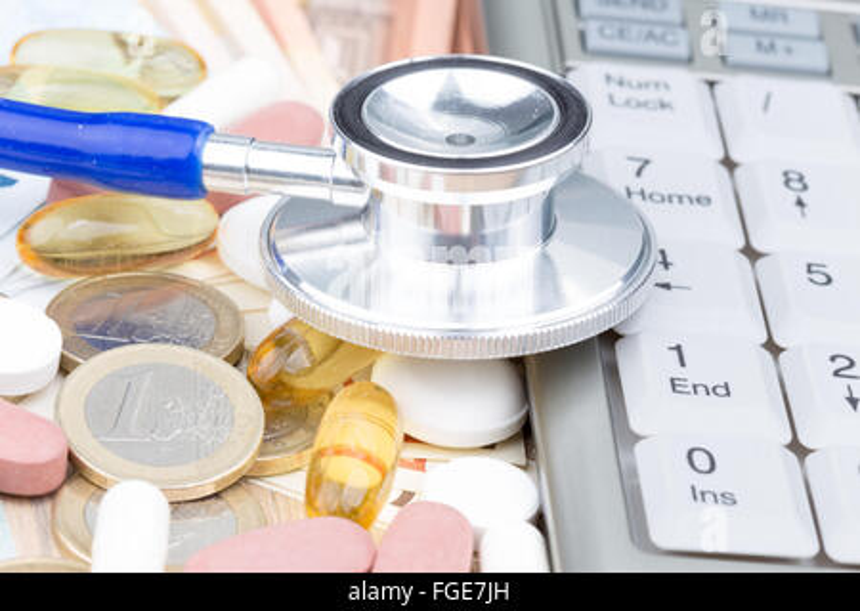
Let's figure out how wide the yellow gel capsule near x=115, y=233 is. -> Approximately 0.4 in.
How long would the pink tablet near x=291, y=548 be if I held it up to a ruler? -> Approximately 0.7 in.
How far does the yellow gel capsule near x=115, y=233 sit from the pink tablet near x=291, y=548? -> Approximately 2.8 in.
